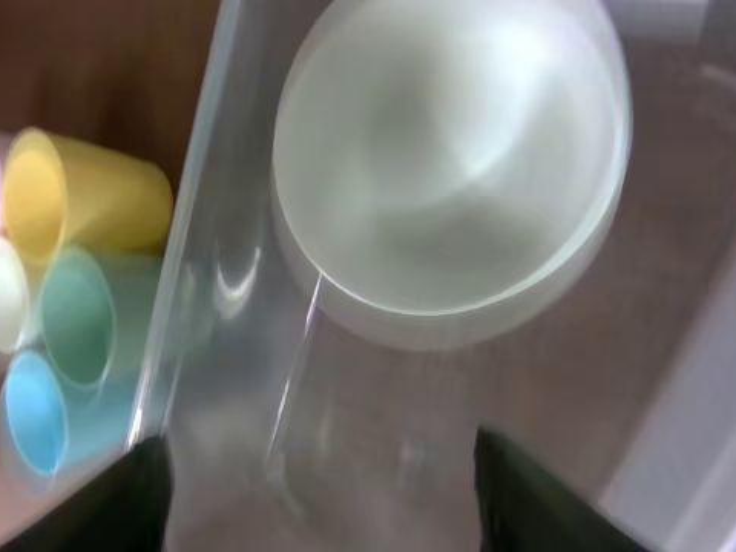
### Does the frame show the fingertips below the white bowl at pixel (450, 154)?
yes

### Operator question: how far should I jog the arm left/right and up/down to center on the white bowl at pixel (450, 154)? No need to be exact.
right 62 mm / up 27 mm

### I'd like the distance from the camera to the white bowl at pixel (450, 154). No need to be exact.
approximately 225 mm

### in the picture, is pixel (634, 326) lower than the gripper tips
no

